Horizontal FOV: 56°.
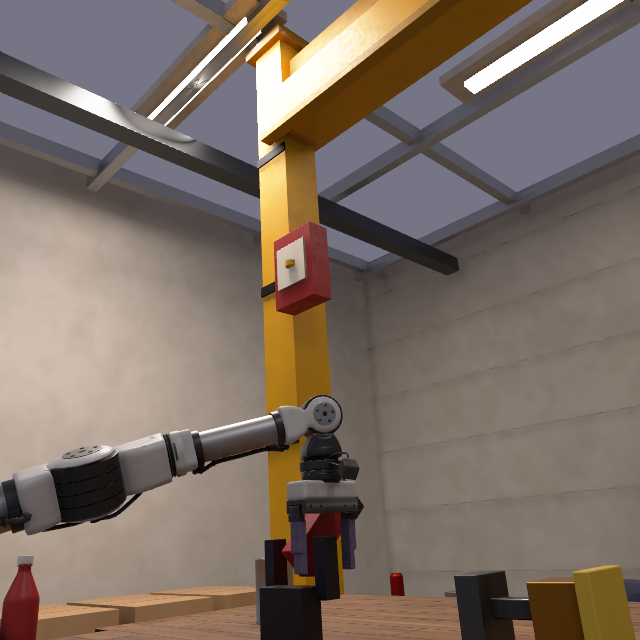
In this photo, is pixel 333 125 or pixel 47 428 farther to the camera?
pixel 47 428

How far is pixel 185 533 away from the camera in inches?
221.03

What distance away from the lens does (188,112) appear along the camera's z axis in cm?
493.5

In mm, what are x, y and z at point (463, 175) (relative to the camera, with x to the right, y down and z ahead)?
(1435, -1445, 6040)

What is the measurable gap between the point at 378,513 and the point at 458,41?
575.1cm

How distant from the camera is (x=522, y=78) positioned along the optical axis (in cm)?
477.0

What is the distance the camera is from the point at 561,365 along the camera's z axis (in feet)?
20.545

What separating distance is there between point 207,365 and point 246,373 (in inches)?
19.95

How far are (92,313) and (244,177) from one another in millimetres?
1922

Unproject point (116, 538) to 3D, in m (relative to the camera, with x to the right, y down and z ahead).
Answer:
(-1.740, 1.868, 5.164)

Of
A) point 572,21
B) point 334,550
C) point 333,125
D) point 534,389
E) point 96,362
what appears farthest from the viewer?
point 534,389

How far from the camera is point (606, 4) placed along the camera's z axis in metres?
4.096

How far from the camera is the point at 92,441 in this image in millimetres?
5262

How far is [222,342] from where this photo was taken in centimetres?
655.5

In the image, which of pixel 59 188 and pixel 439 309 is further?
pixel 439 309

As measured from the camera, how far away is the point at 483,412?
681.9 cm

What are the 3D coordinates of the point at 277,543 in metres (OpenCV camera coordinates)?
(-0.070, 0.370, 1.001)

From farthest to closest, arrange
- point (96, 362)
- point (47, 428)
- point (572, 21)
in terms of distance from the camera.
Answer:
point (96, 362)
point (47, 428)
point (572, 21)

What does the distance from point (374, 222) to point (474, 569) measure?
3.882 m

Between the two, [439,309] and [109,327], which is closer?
[109,327]

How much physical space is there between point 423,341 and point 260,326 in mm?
2106

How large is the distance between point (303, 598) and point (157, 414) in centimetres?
514.0

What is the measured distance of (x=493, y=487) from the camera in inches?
258.01
